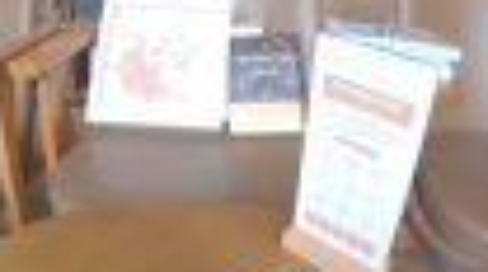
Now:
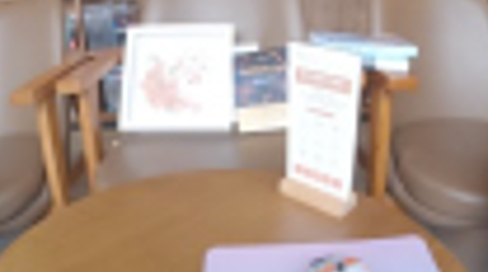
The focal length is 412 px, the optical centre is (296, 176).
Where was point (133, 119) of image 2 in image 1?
[104, 109]
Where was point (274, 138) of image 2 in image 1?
[272, 144]
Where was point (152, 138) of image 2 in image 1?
[125, 133]
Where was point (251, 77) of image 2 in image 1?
[249, 66]
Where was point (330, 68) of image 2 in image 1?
[379, 83]
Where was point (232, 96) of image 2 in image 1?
[225, 87]
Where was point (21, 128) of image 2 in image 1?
out of view
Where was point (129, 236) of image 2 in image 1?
out of view
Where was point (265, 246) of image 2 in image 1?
out of view
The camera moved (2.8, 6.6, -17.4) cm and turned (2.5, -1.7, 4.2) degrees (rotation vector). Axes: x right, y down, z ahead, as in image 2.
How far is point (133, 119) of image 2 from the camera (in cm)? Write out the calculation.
Match in image 1: (104, 109)
Lens distortion: too large to triangulate
Depth by eye ≈ 95.8 cm
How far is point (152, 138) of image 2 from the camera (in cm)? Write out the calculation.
Match in image 1: (125, 133)
Lens distortion: too large to triangulate
Depth by eye ≈ 94.8 cm
